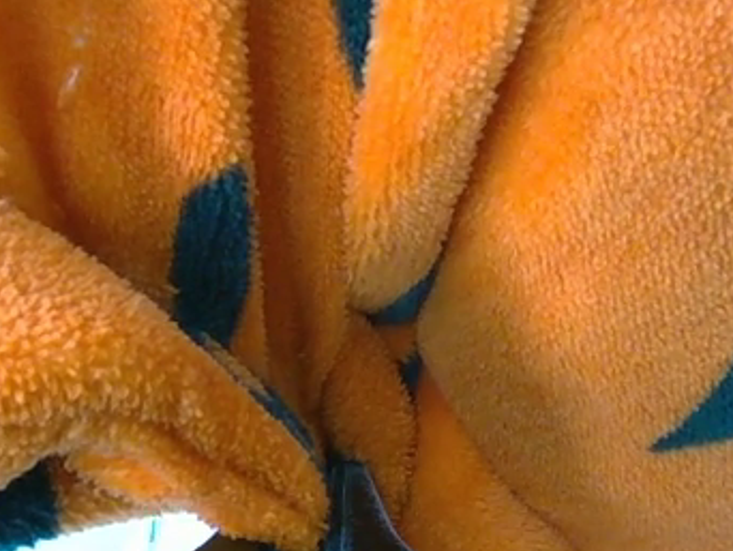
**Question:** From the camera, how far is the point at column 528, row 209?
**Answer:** It's 10.2 cm away.

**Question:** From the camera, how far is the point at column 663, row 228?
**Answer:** It's 9.9 cm away.

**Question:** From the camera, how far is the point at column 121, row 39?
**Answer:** It's 9.5 cm away.

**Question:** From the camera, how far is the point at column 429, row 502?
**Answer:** It's 13.1 cm away.

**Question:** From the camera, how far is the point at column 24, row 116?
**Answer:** It's 9.6 cm away.

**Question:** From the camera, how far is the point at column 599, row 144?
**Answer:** It's 9.6 cm away.

